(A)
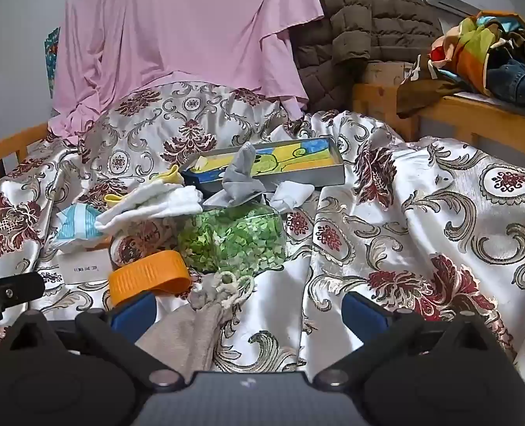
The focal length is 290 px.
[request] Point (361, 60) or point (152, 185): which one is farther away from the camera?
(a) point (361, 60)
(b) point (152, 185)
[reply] a
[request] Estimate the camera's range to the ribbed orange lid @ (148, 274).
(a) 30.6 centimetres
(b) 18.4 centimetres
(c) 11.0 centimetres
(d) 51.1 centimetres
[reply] a
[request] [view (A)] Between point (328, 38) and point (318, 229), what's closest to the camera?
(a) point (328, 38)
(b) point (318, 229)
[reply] b
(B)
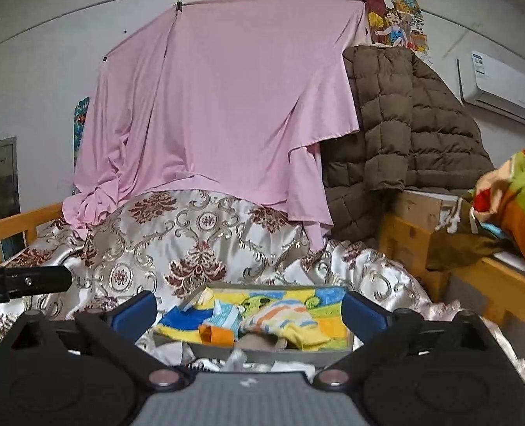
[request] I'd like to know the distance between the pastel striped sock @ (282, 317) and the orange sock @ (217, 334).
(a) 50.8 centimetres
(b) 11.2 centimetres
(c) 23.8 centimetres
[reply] b
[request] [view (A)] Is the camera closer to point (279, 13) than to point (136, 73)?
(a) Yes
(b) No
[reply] a
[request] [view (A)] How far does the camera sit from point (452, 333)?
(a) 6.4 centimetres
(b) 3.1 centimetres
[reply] a
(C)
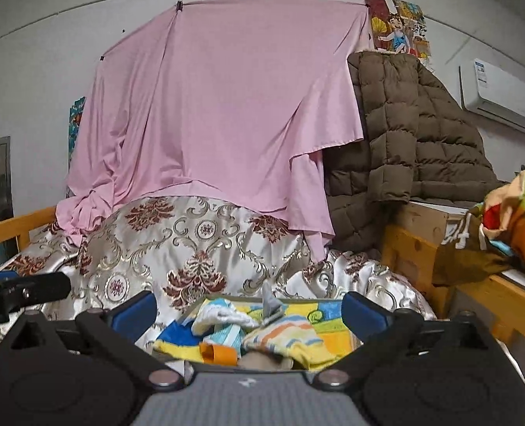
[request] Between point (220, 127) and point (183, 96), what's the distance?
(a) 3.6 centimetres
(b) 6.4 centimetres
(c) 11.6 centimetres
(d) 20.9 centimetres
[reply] d
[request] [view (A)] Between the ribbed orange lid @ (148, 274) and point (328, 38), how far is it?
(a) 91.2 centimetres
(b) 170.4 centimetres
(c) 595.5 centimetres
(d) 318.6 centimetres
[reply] a
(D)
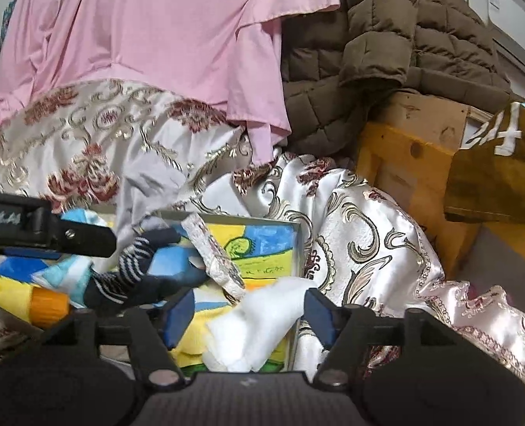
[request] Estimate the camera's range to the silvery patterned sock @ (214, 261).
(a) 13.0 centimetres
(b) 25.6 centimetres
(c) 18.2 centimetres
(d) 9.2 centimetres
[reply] b
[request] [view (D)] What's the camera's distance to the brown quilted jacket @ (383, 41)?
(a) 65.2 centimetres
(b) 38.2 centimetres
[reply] b
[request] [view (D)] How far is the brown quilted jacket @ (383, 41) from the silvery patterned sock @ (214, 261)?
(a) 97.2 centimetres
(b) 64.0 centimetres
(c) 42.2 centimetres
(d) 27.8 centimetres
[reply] c
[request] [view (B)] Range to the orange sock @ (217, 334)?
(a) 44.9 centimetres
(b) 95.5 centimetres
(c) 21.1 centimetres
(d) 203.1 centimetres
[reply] a
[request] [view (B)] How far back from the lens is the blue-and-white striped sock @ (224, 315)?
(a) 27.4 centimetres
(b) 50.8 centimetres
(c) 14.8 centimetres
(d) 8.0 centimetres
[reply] b
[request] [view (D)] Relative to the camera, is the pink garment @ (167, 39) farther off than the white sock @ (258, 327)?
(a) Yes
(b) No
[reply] a
